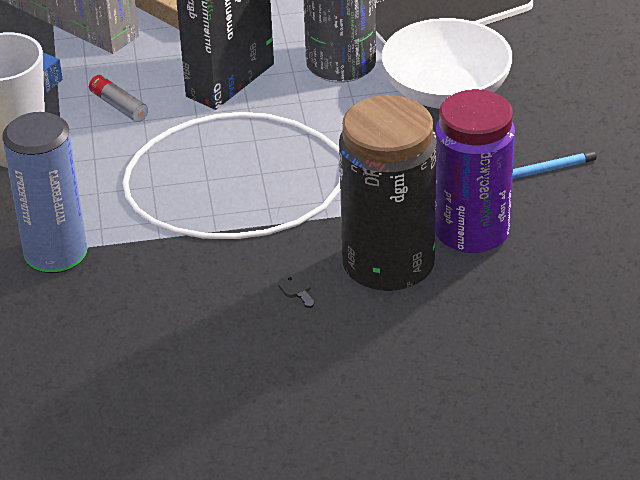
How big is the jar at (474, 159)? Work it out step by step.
Actual span ≈ 13.7 cm
Edges: (474, 252), (475, 89)
Apparent span = √((475 - 474)² + (252 - 89)²) = 163 px
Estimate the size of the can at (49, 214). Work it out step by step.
Actual span ≈ 13.9 cm
Edges: (32, 112), (59, 272)
Apparent span = √((59 - 32)² + (272 - 112)²) = 162 px
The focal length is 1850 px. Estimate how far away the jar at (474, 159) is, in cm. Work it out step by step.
Distance from the camera = focal length × actual span / apparent span = 1850 × 13.7 / 163 = 155.5 cm
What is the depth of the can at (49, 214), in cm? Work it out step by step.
Distance from the camera = focal length × actual span / apparent span = 1850 × 13.9 / 162 = 158.7 cm
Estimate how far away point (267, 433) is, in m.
1.391
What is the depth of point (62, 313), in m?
1.496
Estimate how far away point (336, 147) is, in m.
1.639
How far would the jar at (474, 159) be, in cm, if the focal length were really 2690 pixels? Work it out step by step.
Distance from the camera = focal length × actual span / apparent span = 2690 × 13.7 / 163 = 226.1 cm
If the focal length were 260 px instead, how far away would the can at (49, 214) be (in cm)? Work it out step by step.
Distance from the camera = focal length × actual span / apparent span = 260 × 13.9 / 162 = 22.3 cm
